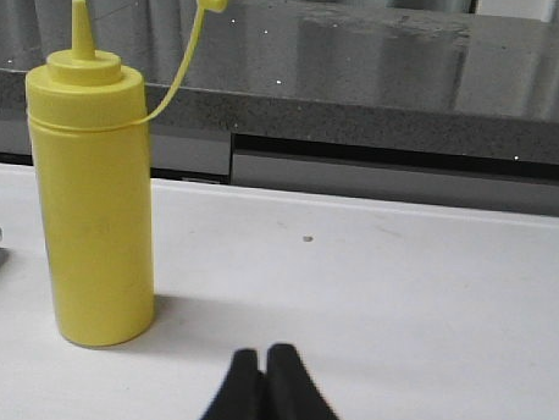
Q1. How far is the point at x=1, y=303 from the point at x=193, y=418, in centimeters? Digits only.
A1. 16.6

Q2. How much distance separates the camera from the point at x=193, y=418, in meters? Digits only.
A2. 0.323

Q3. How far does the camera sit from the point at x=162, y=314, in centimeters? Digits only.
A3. 40.2

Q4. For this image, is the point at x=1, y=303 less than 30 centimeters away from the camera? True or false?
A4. false

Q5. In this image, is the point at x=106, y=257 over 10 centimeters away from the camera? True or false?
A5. true

